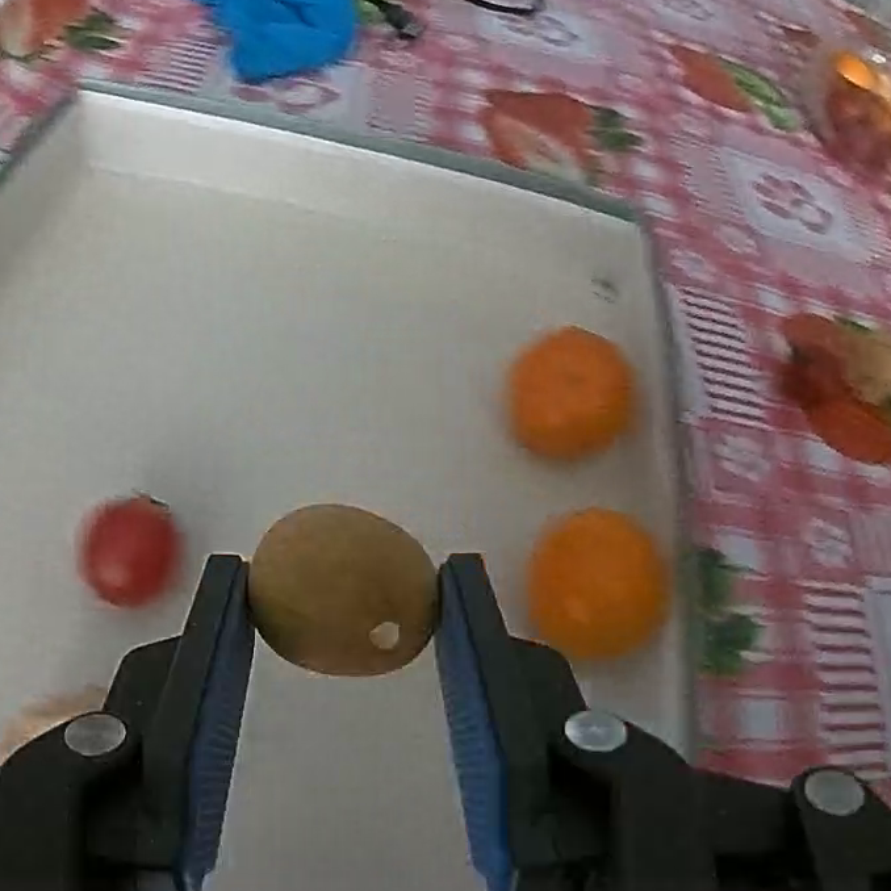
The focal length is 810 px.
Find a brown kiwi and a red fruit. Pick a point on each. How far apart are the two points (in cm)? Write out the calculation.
Brown kiwi: pixel (342, 586), depth ≈ 10.7 cm
Red fruit: pixel (130, 546), depth ≈ 17.0 cm
Gap across the image ≈ 4.7 cm
Depth gap = 17.0 − 10.7 = 6.3 cm
Straight-line distance = √(gap across the image² + depth gap²) = √(4.7² + 6.3²) = 7.9 cm
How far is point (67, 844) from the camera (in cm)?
6.0
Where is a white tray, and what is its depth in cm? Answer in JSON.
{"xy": [239, 319], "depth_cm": 24.5}
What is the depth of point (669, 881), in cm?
5.4
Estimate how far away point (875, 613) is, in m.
0.21
